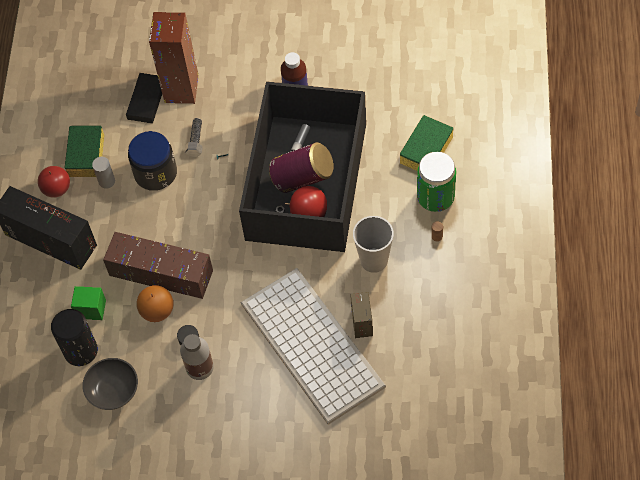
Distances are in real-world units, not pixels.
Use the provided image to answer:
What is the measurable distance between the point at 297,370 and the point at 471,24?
87.8cm

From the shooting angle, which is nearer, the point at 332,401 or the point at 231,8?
the point at 332,401

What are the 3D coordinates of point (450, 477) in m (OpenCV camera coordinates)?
(0.235, 0.428, 2.599)

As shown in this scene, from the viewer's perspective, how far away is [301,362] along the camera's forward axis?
8.877 feet

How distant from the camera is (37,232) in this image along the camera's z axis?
2.777 metres

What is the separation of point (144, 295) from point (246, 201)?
0.871 feet

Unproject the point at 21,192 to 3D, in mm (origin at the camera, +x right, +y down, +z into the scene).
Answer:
(-582, -93, 2811)

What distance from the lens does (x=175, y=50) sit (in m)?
2.849

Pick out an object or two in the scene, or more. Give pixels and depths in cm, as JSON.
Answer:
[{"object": "bowl", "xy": [110, 383], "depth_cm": 271.6}, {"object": "box", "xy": [174, 57], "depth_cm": 287.0}]

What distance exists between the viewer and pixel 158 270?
2.752 meters

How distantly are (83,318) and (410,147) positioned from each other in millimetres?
739

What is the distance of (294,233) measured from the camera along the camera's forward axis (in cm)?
279.2

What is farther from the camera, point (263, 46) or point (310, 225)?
point (263, 46)

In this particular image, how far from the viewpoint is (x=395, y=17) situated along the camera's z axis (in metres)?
3.094

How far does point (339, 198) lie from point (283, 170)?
0.455ft

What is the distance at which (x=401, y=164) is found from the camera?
9.572 feet

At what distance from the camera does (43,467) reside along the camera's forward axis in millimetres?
2647

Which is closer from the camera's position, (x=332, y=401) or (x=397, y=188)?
(x=332, y=401)
